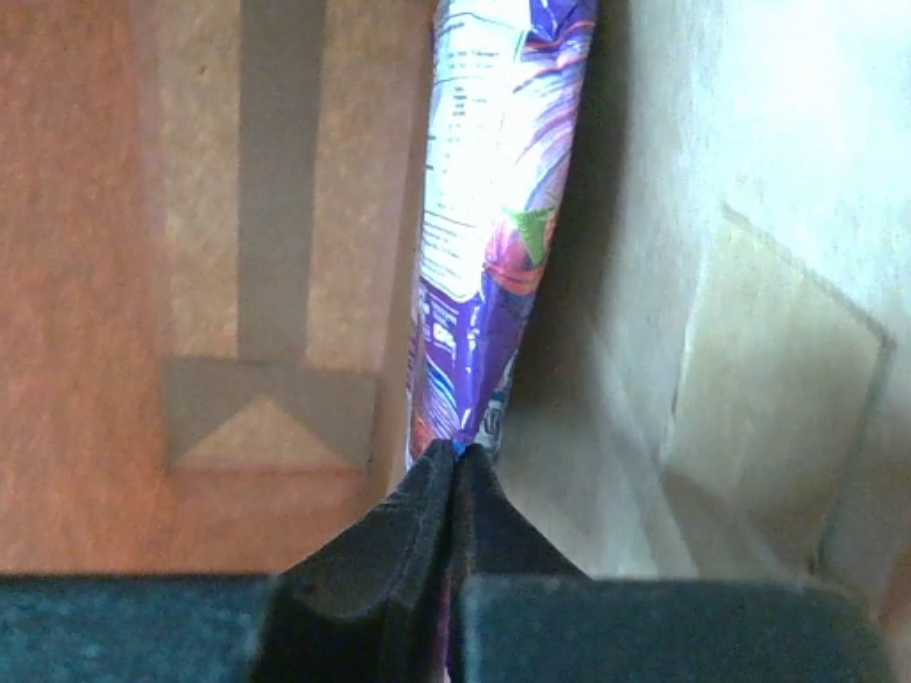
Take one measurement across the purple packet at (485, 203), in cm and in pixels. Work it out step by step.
True size: about 2.8 cm
Edges: (425, 195), (557, 213)
Apparent size = sqrt((557 - 425)^2 + (213 - 195)^2) = 133 px
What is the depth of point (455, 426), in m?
0.15
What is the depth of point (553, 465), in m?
0.20
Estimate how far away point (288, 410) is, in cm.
38.4
